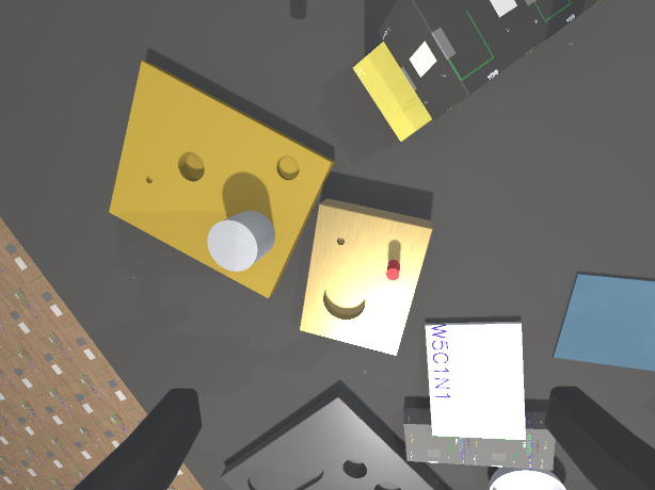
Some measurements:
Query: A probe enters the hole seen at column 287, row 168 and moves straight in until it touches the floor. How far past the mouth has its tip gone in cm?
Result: 0.5 centimeters
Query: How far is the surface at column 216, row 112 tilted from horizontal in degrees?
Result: 0 degrees
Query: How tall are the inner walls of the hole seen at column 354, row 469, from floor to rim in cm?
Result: 1.1 centimeters
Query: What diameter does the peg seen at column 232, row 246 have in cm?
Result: 3.7 centimeters
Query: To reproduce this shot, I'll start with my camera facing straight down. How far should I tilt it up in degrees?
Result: 21 degrees
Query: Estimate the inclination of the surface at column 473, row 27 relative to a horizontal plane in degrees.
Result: 36 degrees
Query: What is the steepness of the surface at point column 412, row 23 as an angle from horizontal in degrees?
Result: 54 degrees
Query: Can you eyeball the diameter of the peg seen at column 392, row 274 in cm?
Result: 0.9 centimeters
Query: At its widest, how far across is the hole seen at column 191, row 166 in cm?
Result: 2.2 centimeters
